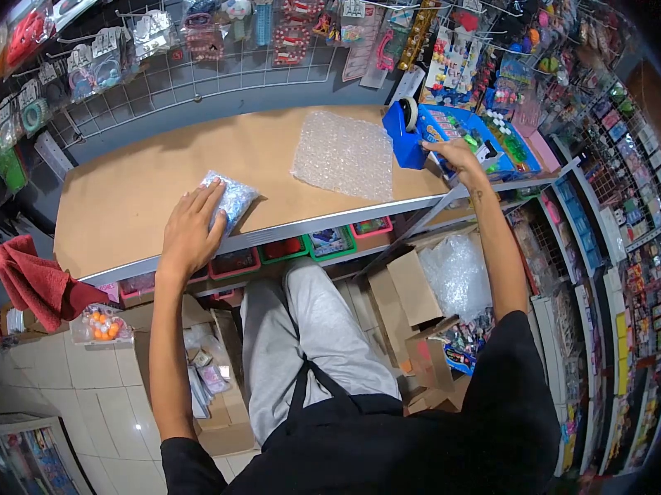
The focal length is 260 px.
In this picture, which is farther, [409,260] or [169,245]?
[409,260]

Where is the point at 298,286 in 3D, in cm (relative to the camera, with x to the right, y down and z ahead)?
(-7.4, 9.2, 59.1)

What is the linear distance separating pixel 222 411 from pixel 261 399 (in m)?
0.628

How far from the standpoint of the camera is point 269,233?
1.404 ft

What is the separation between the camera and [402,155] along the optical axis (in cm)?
51.5

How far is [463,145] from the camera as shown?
39.9 centimetres

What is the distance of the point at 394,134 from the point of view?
0.534 metres

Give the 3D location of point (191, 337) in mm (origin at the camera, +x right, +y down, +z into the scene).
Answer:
(-575, 375, 899)

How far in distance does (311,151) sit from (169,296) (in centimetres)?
37.3

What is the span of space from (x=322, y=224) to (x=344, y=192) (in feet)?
0.236

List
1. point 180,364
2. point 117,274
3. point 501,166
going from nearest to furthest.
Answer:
1. point 180,364
2. point 117,274
3. point 501,166

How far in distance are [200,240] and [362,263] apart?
763mm

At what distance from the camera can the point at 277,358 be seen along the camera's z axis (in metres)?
0.504

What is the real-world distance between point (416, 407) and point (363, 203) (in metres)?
0.944

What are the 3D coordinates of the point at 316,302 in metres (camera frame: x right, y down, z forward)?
(-0.031, 0.126, 0.571)

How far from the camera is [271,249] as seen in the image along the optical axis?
0.666m

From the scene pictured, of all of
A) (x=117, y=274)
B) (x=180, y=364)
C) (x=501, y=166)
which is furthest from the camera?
(x=501, y=166)

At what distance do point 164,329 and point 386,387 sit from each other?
45.8cm

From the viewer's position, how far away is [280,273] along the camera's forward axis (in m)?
0.665

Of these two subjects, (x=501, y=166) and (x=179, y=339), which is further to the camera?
(x=501, y=166)

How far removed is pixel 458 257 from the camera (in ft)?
2.033

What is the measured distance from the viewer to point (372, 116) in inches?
22.18

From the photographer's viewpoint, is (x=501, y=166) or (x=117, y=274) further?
(x=501, y=166)
